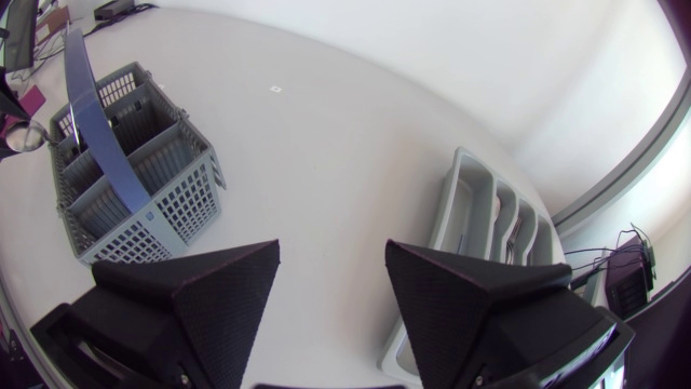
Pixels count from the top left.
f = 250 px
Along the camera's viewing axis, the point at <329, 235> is 11.6 in out.
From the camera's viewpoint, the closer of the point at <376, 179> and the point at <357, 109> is the point at <376, 179>.
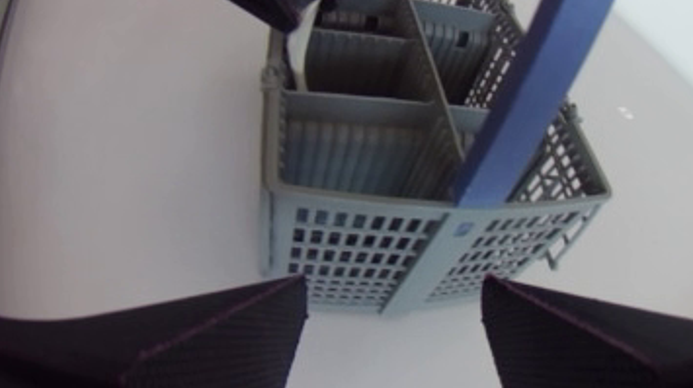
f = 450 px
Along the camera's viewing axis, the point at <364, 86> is 10.4 in out.
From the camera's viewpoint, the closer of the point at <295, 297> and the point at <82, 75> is the point at <295, 297>.
